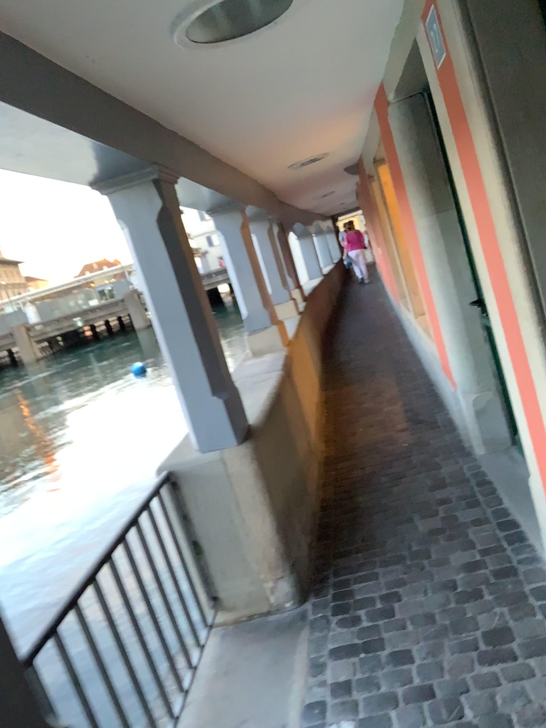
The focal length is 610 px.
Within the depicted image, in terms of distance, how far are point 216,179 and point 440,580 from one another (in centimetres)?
251

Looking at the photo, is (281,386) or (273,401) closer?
(273,401)

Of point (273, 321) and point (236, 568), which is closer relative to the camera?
point (236, 568)

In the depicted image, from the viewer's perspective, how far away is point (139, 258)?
2.41m

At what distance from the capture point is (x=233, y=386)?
2623 mm

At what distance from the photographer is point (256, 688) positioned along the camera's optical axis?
2184 millimetres

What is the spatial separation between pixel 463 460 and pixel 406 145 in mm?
1741

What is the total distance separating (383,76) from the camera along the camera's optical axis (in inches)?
111

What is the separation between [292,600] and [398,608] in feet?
1.62

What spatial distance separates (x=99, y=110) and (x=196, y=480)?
1.47 metres

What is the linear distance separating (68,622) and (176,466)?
0.99 m

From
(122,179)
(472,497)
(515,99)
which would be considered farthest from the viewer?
(472,497)

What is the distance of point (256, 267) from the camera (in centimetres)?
458

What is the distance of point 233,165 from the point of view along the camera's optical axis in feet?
13.3

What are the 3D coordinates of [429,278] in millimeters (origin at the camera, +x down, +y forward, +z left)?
(-437, 3418, -891)

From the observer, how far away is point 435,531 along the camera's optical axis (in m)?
2.78

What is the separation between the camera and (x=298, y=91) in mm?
2604

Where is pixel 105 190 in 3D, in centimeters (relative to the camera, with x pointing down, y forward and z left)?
(-62, 229, 63)

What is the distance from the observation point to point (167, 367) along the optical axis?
98.7 inches

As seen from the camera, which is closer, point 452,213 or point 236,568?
point 236,568

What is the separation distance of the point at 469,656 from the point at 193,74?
210 cm

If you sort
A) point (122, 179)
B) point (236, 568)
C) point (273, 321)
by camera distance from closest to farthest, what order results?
point (122, 179) → point (236, 568) → point (273, 321)

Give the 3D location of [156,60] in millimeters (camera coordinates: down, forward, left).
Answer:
(-841, 1718, 327)
